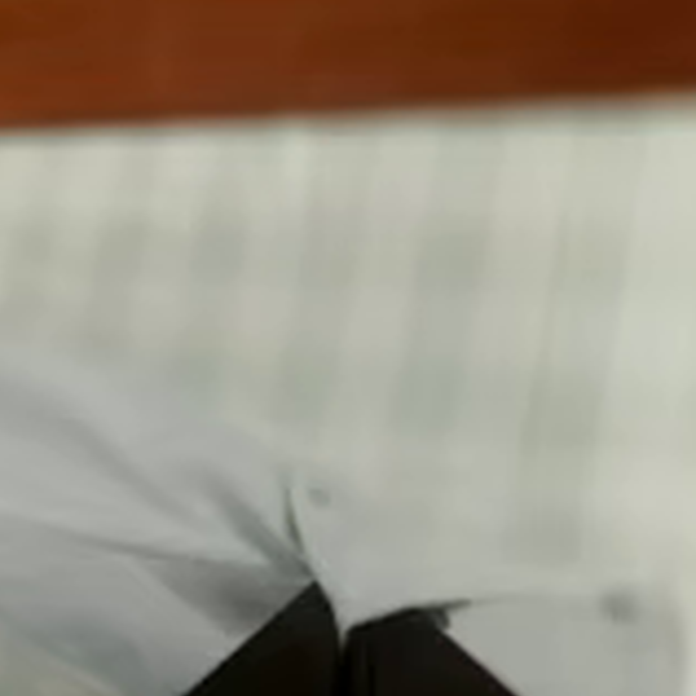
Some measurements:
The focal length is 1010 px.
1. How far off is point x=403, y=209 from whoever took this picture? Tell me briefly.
The depth of point x=403, y=209 is 57.3 centimetres.
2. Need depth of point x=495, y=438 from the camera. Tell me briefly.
From where the picture was taken, point x=495, y=438 is about 53.3 centimetres away.
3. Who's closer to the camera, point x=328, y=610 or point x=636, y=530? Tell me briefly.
Of point x=328, y=610 and point x=636, y=530, the shallower in depth is point x=328, y=610.
